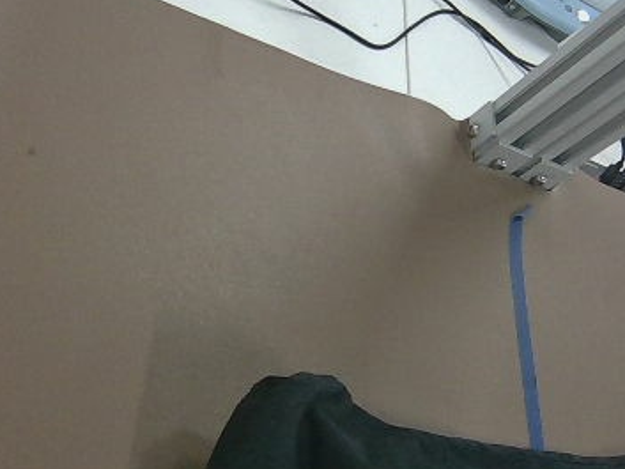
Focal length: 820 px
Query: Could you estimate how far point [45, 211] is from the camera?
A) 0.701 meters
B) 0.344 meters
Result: B)
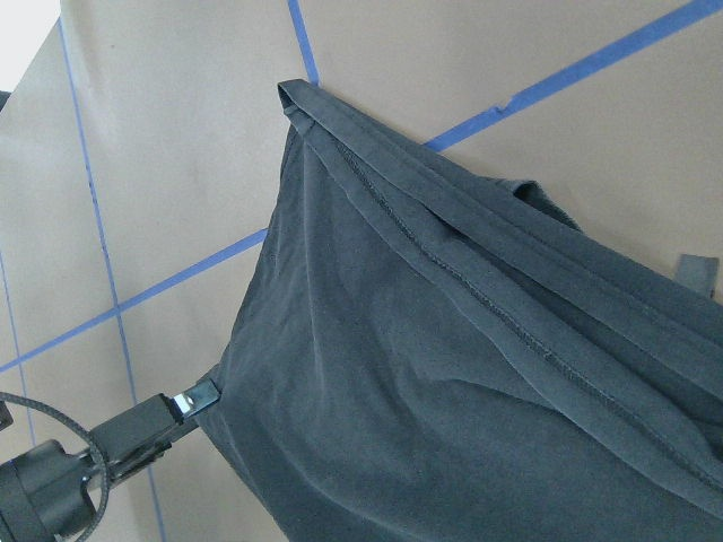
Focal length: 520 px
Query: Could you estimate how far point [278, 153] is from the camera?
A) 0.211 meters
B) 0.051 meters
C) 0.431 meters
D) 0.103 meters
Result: C)
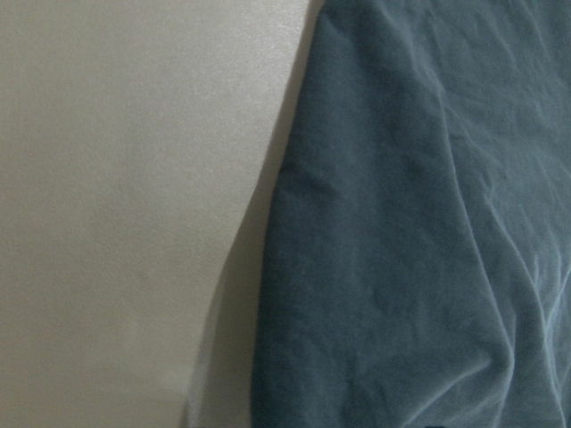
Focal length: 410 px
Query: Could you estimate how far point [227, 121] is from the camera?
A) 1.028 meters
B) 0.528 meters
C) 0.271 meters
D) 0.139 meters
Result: D)
